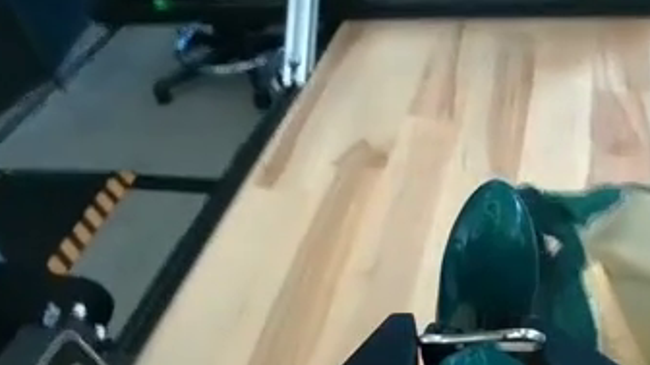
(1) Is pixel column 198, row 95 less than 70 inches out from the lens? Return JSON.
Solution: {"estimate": false}
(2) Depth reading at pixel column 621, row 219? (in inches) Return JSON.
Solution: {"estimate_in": 7.4}
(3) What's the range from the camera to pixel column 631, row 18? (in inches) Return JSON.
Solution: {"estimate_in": 20.2}
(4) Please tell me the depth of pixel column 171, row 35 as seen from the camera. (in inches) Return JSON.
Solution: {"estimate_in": 106.9}
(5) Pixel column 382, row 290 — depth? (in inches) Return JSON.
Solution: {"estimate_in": 13.8}
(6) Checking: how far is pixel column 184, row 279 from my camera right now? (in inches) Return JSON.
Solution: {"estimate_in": 15.5}
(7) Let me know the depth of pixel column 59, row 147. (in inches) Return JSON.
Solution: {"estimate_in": 88.0}
